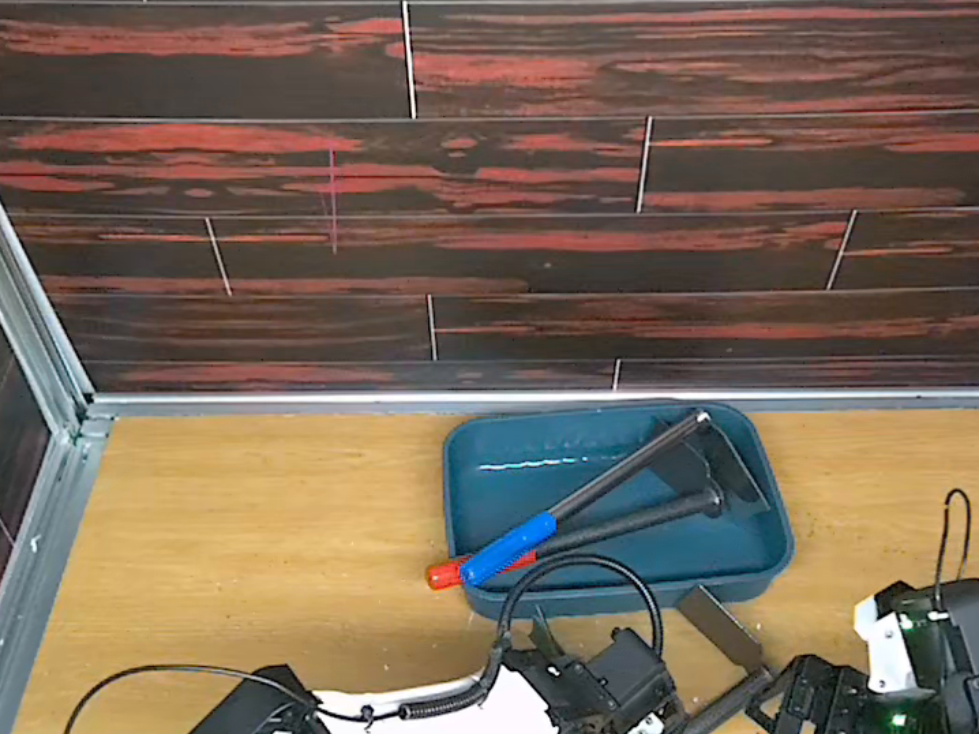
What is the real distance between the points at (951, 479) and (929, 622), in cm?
60.8
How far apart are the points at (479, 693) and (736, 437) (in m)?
0.603
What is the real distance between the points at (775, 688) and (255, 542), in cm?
60.2
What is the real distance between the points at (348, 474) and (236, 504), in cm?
13.2
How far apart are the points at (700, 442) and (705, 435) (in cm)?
1.1
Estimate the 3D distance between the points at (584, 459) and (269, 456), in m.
0.374
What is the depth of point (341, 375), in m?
1.251
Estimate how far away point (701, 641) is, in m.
1.002
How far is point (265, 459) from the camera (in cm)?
118.7
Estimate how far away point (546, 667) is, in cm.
69.0
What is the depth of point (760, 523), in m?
1.094
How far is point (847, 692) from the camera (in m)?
0.705
